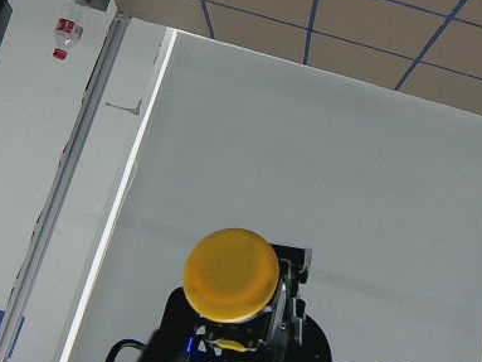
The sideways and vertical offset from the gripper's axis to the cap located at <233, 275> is 5.8 centimeters to the left and 3.6 centimeters down.
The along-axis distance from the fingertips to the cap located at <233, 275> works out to 15.3 centimeters.
